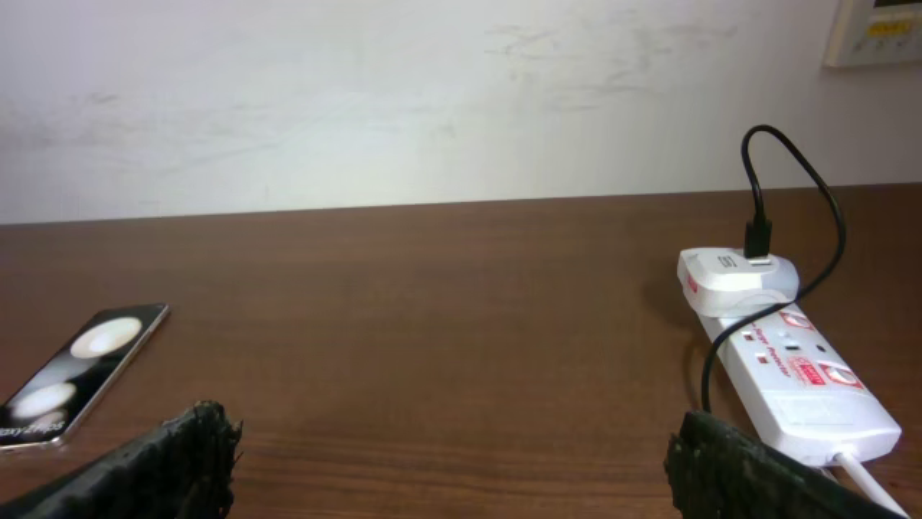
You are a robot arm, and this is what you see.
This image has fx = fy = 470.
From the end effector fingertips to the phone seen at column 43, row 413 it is 15.8 in.
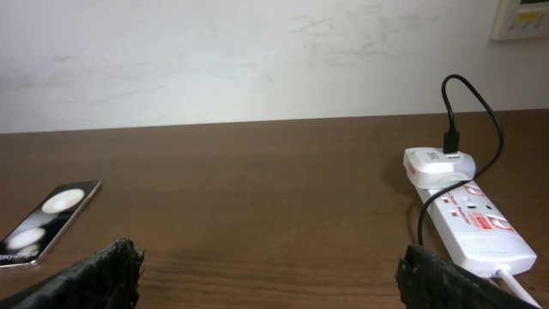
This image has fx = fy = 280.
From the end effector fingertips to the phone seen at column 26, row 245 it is 15.8 in.
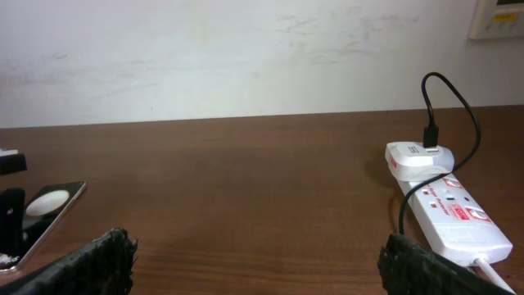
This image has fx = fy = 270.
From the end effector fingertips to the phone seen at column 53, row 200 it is 17.4 in.
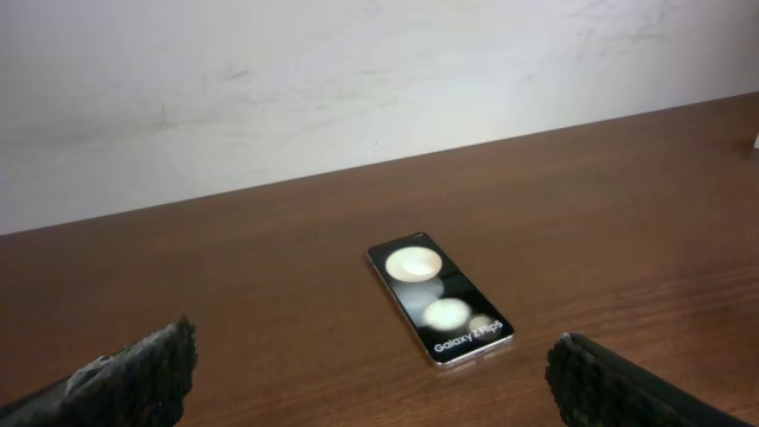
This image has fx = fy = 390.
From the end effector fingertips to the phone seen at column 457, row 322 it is 9.3 in.
